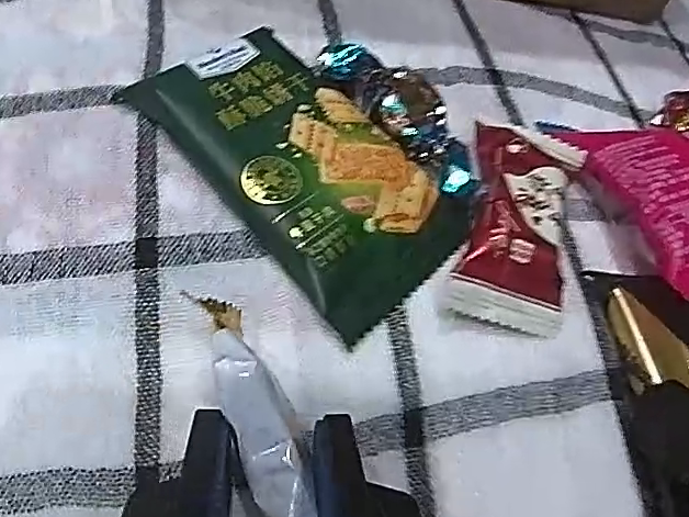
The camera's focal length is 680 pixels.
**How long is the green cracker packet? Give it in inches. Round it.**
3

